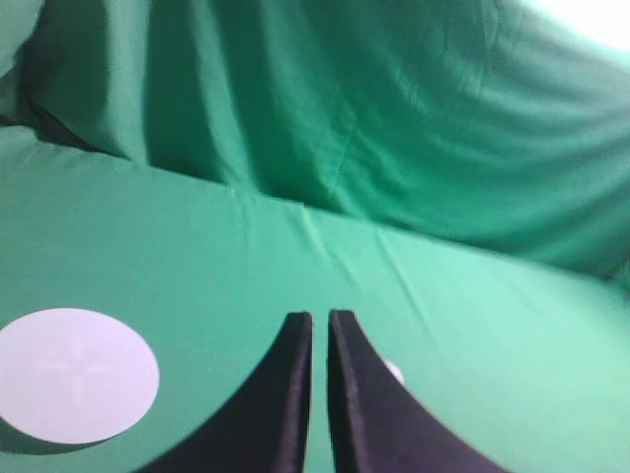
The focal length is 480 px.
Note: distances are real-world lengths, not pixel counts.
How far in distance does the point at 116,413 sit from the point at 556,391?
467mm

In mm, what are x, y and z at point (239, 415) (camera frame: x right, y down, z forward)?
(-12, 29, 73)

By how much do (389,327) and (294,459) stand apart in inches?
19.20

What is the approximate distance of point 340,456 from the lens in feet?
0.26

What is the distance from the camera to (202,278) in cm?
48.6

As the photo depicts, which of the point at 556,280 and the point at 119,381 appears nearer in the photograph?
the point at 119,381

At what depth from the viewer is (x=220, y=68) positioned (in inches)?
22.77

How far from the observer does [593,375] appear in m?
0.61

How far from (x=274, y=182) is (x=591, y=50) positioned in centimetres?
45.2

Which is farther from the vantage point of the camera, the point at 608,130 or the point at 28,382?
the point at 608,130

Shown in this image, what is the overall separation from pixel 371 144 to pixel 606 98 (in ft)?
1.10

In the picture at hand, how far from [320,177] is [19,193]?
355mm

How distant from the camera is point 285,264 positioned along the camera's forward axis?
1.869 feet

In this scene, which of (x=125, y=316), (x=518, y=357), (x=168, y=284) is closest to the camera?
(x=125, y=316)

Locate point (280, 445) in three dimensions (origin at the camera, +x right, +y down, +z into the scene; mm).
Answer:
(-5, 30, 65)

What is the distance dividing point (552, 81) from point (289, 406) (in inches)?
27.28

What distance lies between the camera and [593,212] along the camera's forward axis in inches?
30.70

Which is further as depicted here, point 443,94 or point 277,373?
point 443,94

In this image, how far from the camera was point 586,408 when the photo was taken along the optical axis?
0.54m

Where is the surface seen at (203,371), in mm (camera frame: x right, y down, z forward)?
(-90, 119, 382)

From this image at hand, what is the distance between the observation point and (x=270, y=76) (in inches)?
23.27

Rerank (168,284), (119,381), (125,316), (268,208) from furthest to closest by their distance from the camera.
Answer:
(268,208)
(168,284)
(125,316)
(119,381)

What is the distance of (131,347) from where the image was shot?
371 millimetres
